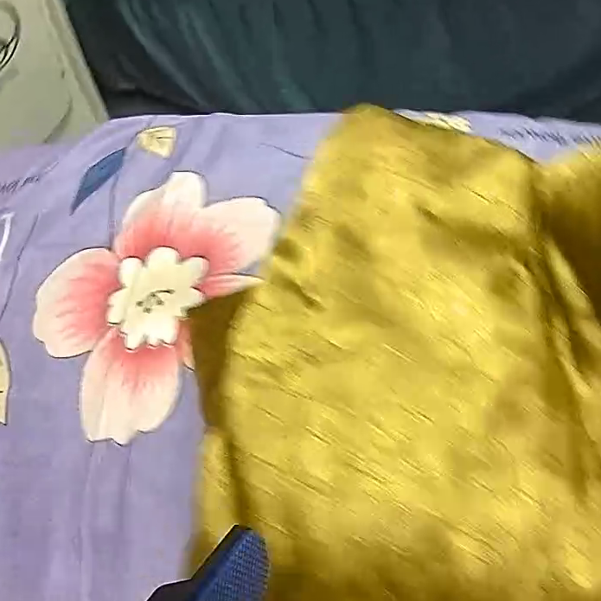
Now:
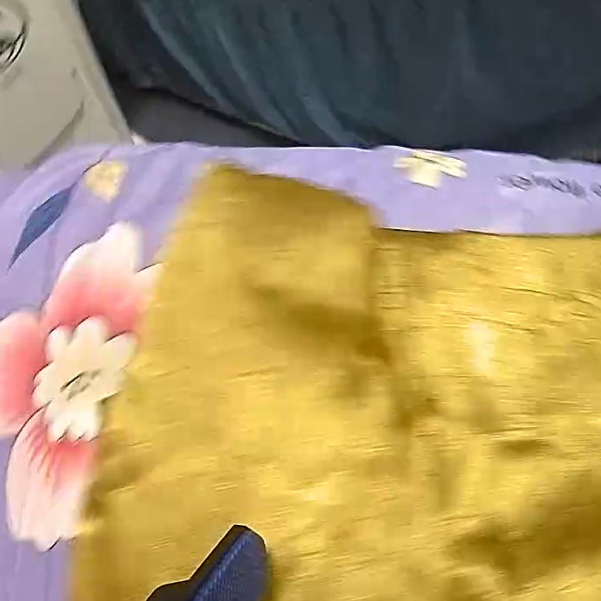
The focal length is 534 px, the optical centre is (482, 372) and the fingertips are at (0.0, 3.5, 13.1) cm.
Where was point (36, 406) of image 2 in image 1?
[111, 324]
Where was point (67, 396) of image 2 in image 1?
[143, 312]
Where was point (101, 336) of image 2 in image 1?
[173, 260]
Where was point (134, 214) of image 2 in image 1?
[193, 165]
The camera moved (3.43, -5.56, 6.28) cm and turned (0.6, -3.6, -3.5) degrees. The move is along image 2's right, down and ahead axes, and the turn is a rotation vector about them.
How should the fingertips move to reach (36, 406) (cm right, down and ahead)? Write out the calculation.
Match in image 1: (111, 324)
Lens distortion: too large to triangulate
Depth by eye ≈ 20.4 cm
Right of the camera ≈ -23.1 cm
Down from the camera ≈ 1.8 cm
Offset = (right, down, depth) - fingertips = (-23.1, 1.8, 20.4) - (0.0, 3.5, 13.1) = (-23.1, -1.7, 7.3) cm
Between the fingers? no
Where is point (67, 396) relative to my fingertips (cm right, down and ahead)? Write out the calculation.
Match in image 1: (143, 312)
Lens distortion: too large to triangulate
Depth by eye ≈ 20.9 cm
Right of the camera ≈ -20.9 cm
Down from the camera ≈ 1.2 cm
Offset = (right, down, depth) - fingertips = (-20.9, 1.2, 20.9) - (0.0, 3.5, 13.1) = (-20.9, -2.3, 7.8) cm
Between the fingers? no
